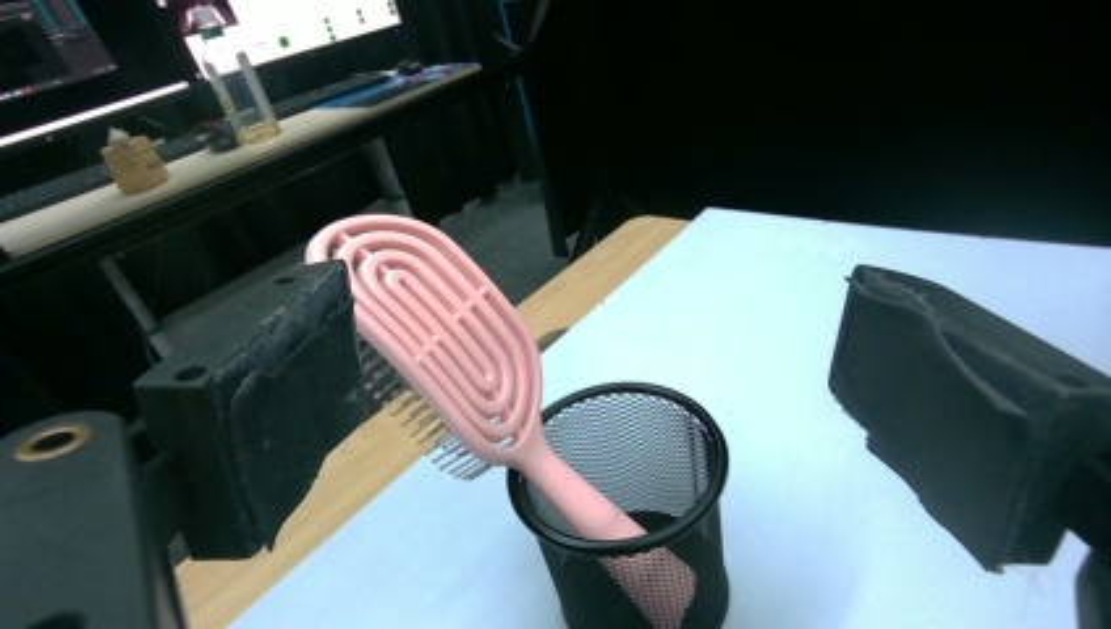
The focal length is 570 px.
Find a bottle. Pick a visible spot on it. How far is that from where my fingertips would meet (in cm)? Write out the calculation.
Where the fingertips would meet: at (605, 324), depth ≈ 11.2 cm
Bottle: at (229, 72), depth ≈ 109.6 cm
Ahead = object depth - fingertip depth = 109.6 - 11.2 = 98.4 cm
Right of the fingertips ≈ -64.3 cm
Down from the fingertips ≈ -47.4 cm
Total distance = sqrt(ahead^2 + right^2 + down^2) = sqrt(98.4^2 + (-64.3)^2 + (-47.4)^2) = 126.7 cm
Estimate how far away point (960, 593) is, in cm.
25.3
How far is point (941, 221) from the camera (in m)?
1.072
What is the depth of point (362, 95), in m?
1.338
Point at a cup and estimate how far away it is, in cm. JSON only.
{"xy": [630, 431], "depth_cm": 27.7}
